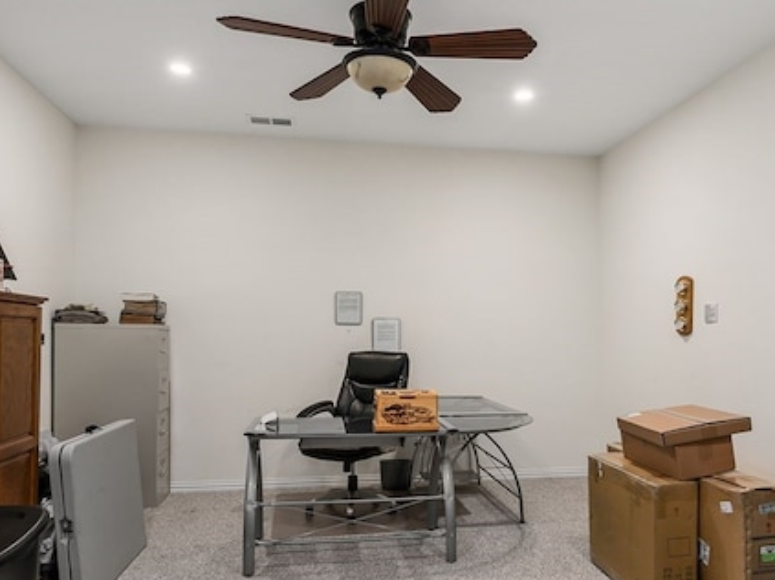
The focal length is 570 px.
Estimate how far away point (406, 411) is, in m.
3.133
